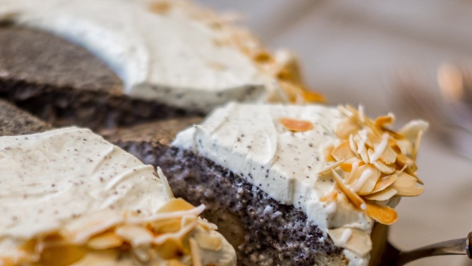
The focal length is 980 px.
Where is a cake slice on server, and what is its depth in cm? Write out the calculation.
Position in the image: (291, 189)
Edge pixels: (120, 131), (391, 223)
Apparent size = √((391 − 120)² + (223 − 131)²) = 286 px
True size ≈ 9.5 cm
Depth = focal length × true size ÷ apparent size = 980 × 9.5 ÷ 286 = 32.6 cm
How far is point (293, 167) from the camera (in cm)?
31.8
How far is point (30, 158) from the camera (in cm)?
31.0
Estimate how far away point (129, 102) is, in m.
0.38
